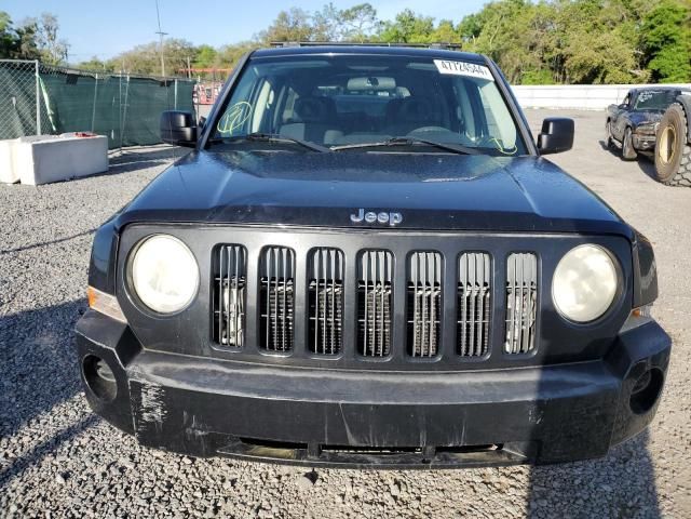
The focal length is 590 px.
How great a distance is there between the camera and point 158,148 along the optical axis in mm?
15938

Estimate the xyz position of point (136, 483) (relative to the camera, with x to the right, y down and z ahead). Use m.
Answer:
(-0.89, 0.95, 2.49)

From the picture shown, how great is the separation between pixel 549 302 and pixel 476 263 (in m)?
0.28

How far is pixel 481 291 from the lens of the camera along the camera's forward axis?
1.95m

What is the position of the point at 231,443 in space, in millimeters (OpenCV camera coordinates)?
(-389, 628, 2002)

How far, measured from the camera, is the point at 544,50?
58.0 meters

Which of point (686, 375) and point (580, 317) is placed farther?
point (686, 375)

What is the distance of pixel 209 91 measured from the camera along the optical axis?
28.4 meters

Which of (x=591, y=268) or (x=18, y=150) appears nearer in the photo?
(x=591, y=268)

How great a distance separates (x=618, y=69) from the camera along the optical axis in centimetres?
4947

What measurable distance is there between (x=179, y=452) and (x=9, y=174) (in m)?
9.30

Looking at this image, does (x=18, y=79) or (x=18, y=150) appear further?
(x=18, y=79)

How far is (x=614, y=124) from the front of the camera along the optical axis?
47.3 ft

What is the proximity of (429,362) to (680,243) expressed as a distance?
5.92 meters

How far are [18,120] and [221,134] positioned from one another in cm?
1027

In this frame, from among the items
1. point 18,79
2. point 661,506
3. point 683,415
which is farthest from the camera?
point 18,79

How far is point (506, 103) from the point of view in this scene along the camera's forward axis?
11.0 feet

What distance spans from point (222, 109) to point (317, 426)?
2084 millimetres

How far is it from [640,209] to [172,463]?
785 cm

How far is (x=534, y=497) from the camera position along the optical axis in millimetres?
2455

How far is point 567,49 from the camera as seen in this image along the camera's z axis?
176 ft

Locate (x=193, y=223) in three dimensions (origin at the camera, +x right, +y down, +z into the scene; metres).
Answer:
(-0.51, -0.12, 1.97)

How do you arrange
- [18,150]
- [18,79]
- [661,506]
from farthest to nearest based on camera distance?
1. [18,79]
2. [18,150]
3. [661,506]
